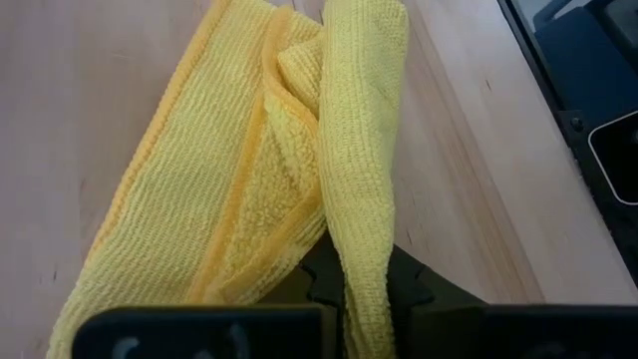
The distance from the camera to the surface at 138,22 is 11.7 centimetres.
The surface at 263,195 sits 10.4 centimetres from the camera.
The 3D distance between the surface at 395,70 and the surface at 482,144 comes to 7.2 centimetres.
The surface at 262,20 lies at roughly 12.7 centimetres from the camera.
Of the surface at 395,70 and the surface at 444,287, the one in front from the camera's view is the surface at 444,287.
The distance of the surface at 444,287 from the surface at 262,20 is about 11.6 centimetres.
The distance between the camera and the surface at 131,161 comes out to 9.9 centimetres.
